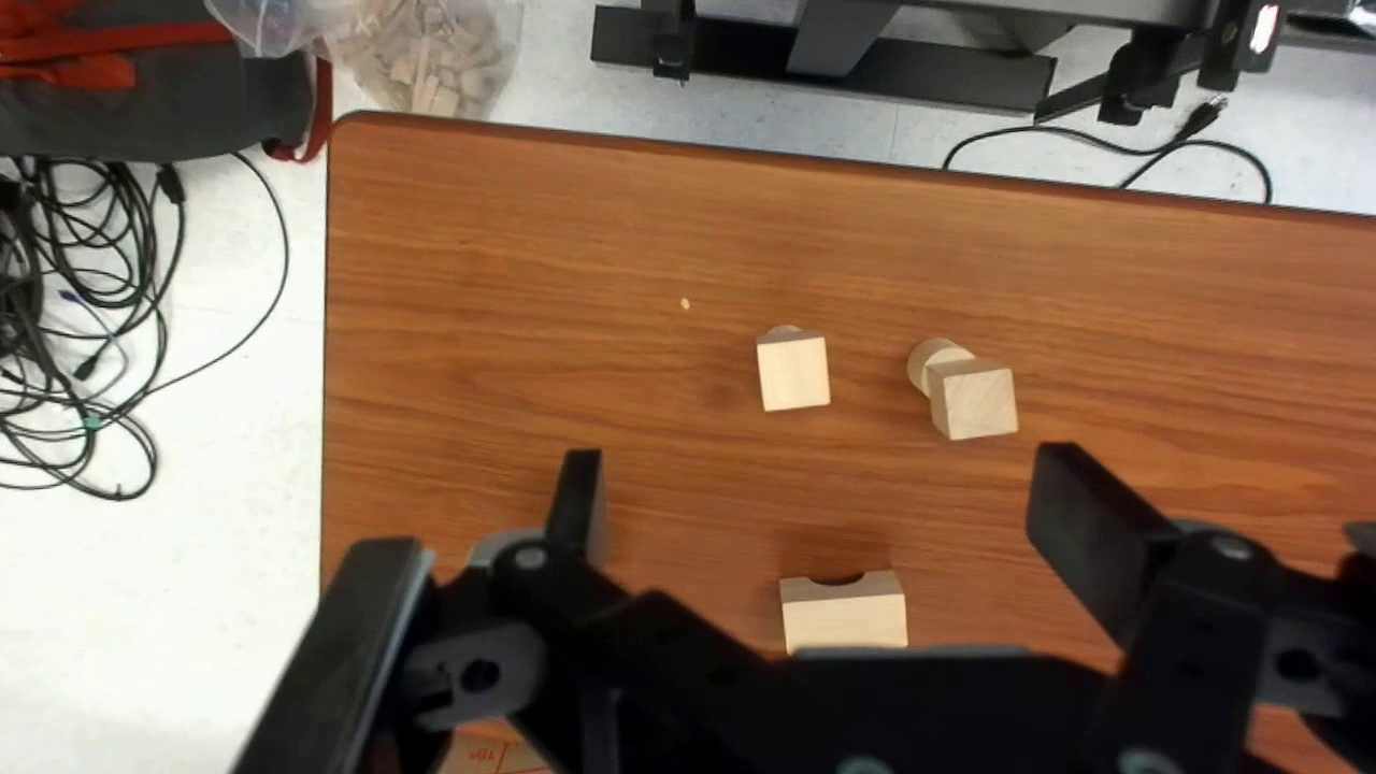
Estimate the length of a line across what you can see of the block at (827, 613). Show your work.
Physical size ≈ 6.3 cm
Opposite edges: (783, 617), (905, 608)
Size in the image = sqrt((905 - 783)^2 + (617 - 608)^2) = 122 px
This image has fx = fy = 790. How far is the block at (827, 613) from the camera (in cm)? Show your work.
Depth = focal length * physical size / size in the image = 790 * 6.3 / 122 = 40.8 cm
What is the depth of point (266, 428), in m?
1.234
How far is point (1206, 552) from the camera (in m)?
0.115
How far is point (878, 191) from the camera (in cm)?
38.8
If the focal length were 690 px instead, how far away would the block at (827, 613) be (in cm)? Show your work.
Depth = focal length * physical size / size in the image = 690 * 6.3 / 122 = 35.6 cm
